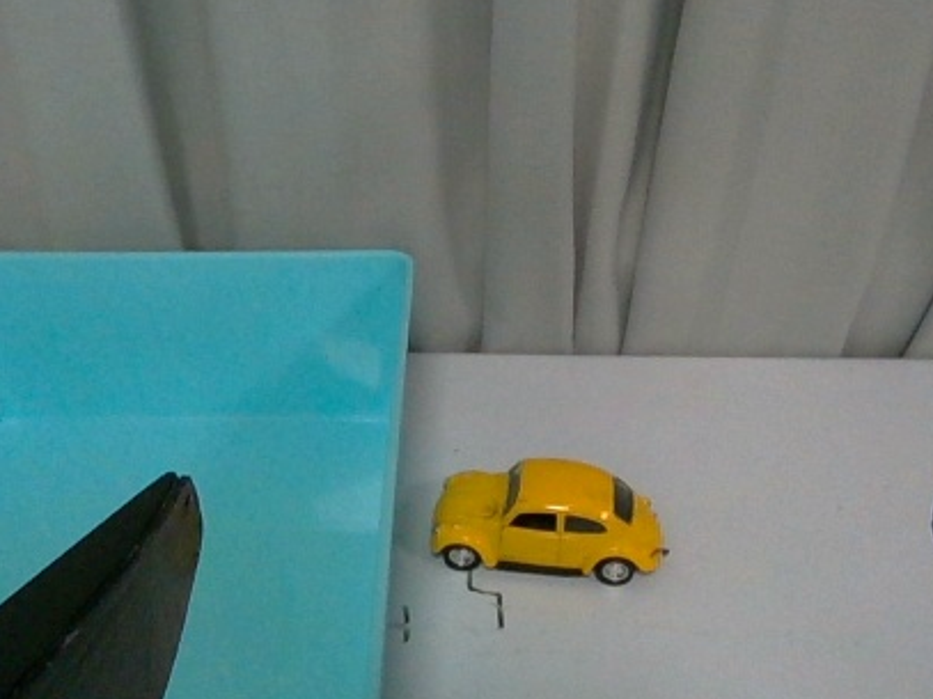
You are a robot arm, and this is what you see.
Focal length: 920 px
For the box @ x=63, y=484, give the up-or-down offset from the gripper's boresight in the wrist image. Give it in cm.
down by 24.7
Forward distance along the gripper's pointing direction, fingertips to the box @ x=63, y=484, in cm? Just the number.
27.3
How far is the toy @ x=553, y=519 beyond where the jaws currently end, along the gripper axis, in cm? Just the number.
21.4
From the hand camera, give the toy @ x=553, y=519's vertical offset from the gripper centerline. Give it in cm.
down by 21.3
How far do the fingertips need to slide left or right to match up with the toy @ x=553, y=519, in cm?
right by 2.7
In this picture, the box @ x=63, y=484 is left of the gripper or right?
left
